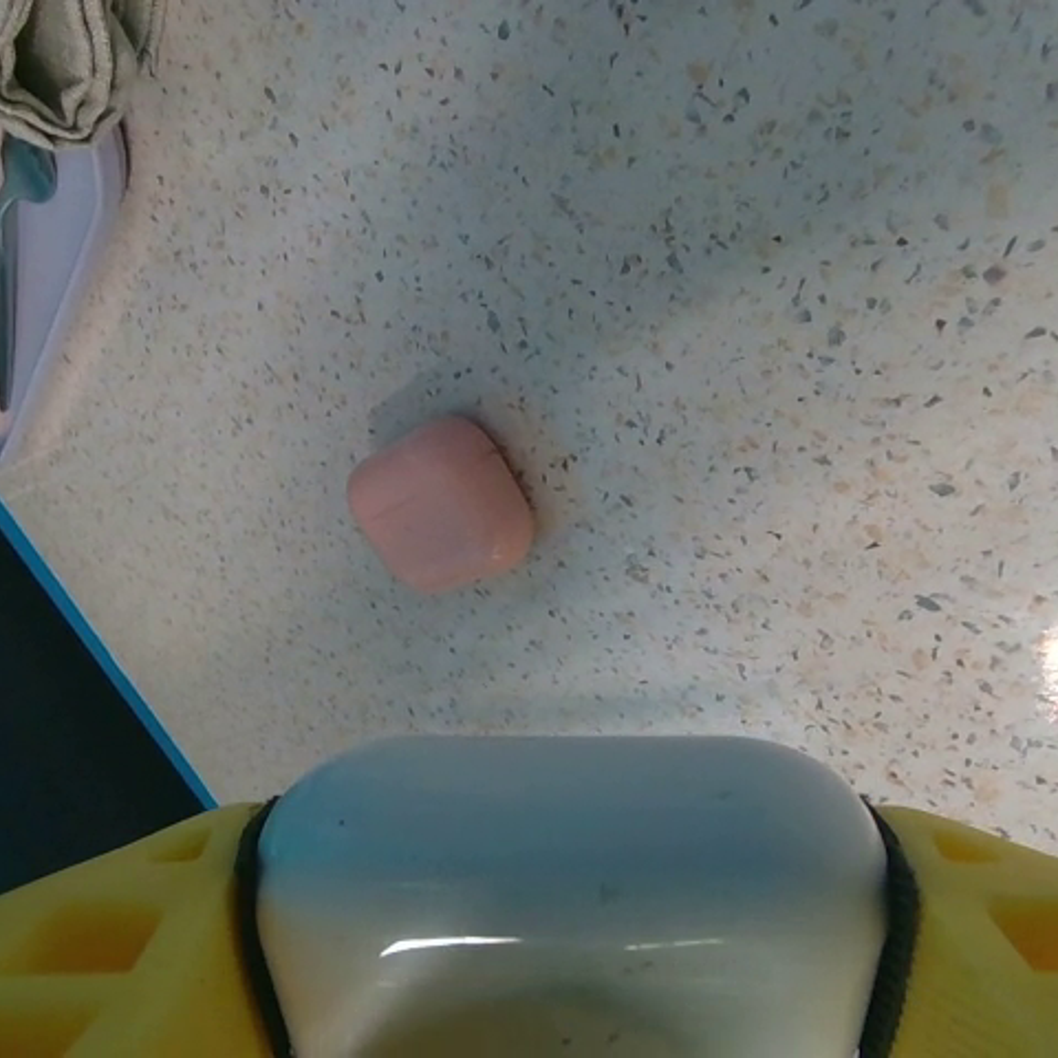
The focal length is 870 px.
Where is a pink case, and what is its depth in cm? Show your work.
Position in the image: (439, 503)
Edges: (405, 438), (476, 580)
Apparent size = √((476 − 405)² + (580 − 438)²) = 159 px
Actual size ≈ 4.3 cm
Depth = focal length × actual size ÷ apparent size = 870 × 4.3 ÷ 159 = 23.5 cm
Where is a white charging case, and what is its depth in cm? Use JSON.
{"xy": [571, 871], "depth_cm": 6.9}
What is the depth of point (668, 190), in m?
0.166
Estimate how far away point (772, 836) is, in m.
0.071
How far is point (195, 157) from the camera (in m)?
0.250
